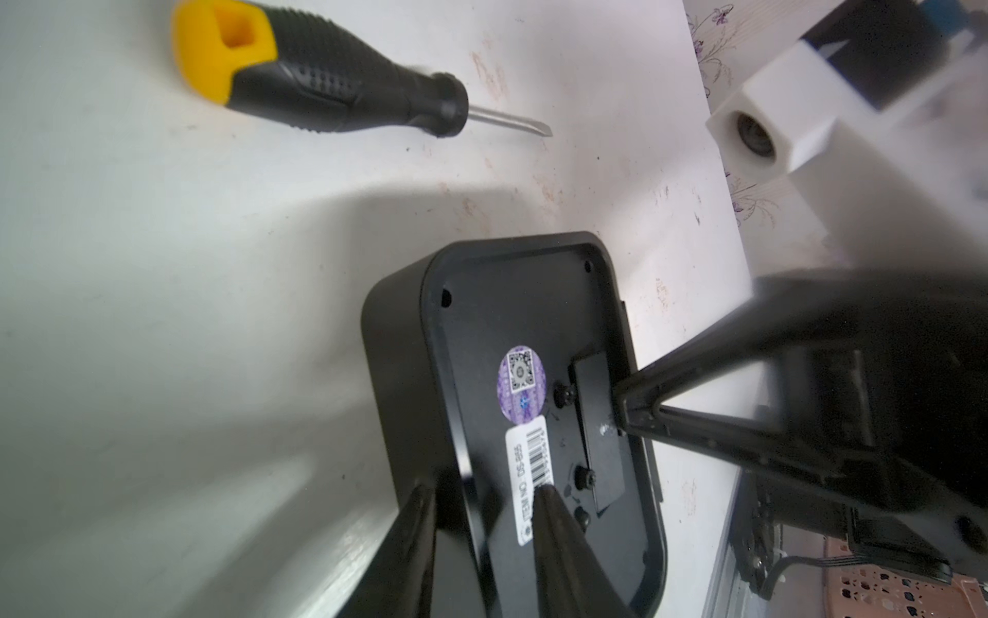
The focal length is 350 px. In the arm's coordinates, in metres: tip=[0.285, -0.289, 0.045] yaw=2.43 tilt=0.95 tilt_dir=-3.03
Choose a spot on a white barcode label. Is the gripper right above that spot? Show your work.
White barcode label: at (526, 439)
Spot straight below the gripper: (488, 500)
Gap right in the picture ≈ 0.012 m
Gap up in the picture ≈ 0.015 m
Picture right, in the arm's axes = (cos(yaw), sin(yaw)) = (cos(2.43), sin(2.43)) = (-0.757, 0.653)
Picture up, in the arm's axes = (-sin(yaw), cos(yaw)) = (-0.653, -0.757)
Move = gap right × picture right + gap up × picture up = 0.012 × (-0.757, 0.653) + 0.015 × (-0.653, -0.757) = (-0.019, -0.004) m
Target = tip + move = (0.285, -0.289) + (-0.019, -0.004) = (0.266, -0.293) m
Distance to move = √((-0.019)² + (-0.004)²) = 0.019 m
Lined up (within 0.02 m)? 0.019 < 0.02, so yes
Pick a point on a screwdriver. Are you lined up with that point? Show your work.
Screwdriver: at (272, 63)
Spot straight below the gripper: (488, 500)
Gap right in the picture ≈ -0.059 m
Gap up in the picture ≈ 0.099 m
Picture right, in the arm's axes = (cos(yaw), sin(yaw)) = (cos(2.43), sin(2.43)) = (-0.757, 0.653)
Picture up, in the arm's axes = (-sin(yaw), cos(yaw)) = (-0.653, -0.757)
Move = gap right × picture right + gap up × picture up = -0.059 × (-0.757, 0.653) + 0.099 × (-0.653, -0.757) = (-0.020, -0.113) m
Target = tip + move = (0.285, -0.289) + (-0.020, -0.113) = (0.265, -0.402) m
Distance to move = √((-0.020)² + (-0.113)²) = 0.115 m
Lined up (within 0.02 m)? 0.115 ≥ 0.02, so no
